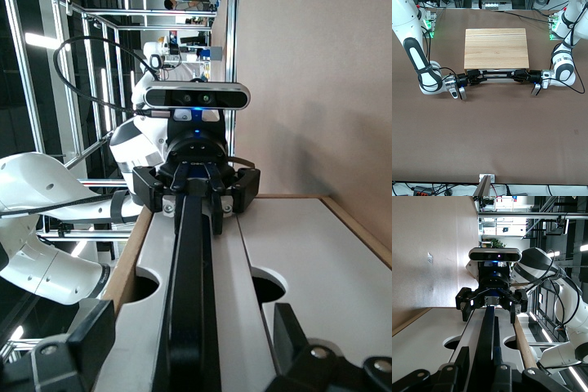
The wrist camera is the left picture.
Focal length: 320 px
- the bar at (189, 260) gripper-relative location: left: 0.003m / up: 0.026m / forward: 0.005m
